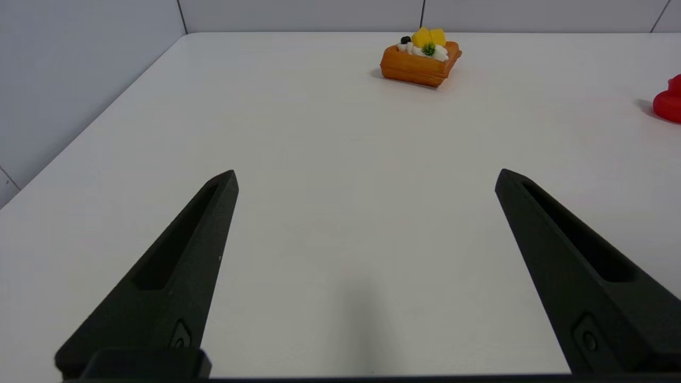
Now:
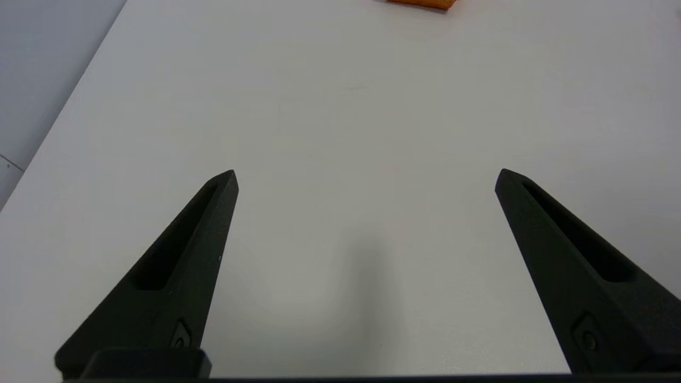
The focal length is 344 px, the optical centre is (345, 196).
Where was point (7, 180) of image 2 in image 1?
[2, 195]
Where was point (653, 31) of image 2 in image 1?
[615, 114]
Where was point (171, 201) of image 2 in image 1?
[164, 222]
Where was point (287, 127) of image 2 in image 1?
[287, 166]
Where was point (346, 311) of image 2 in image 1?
[334, 335]
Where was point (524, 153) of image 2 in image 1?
hidden
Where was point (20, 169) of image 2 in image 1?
[17, 187]
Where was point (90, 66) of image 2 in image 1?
[109, 108]
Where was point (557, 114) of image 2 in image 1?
[539, 170]
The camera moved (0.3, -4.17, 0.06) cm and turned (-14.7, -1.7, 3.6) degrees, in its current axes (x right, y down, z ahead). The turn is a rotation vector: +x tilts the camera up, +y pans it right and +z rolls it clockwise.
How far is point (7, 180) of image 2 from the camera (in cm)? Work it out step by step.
In image 1: (2, 195)
Lens distortion: small
Corrected for the turn = (2, 195) rotated by (14.7, 1.7, -3.6) degrees = (11, 128)
Shift in y = 128 - 180 = -52 px
Pixels from centre = 128 - 196 = -68 px
Depth = (focal length · move down - pixels from centre · move ahead) / shift = (344 · (-4.17) - (-68) · 0.06) / (-52) = (-1434.48 - (-4.08)) / (-52) = -1430.4 / (-52) = 27.5 cm
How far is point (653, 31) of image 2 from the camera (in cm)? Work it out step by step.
In image 1: (615, 114)
Lens distortion: small
Corrected for the turn = (615, 114) rotated by (14.7, 1.7, -3.6) degrees = (654, -12)
Shift in y = -12 - 31 = -43 px
Pixels from centre = -12 - 196 = -208 px
Depth = (focal length · move down - pixels from centre · move ahead) / shift = (344 · (-4.17) - (-208) · 0.06) / (-43) = (-1434.48 - (-12.48)) / (-43) = -1422 / (-43) = 33.1 cm
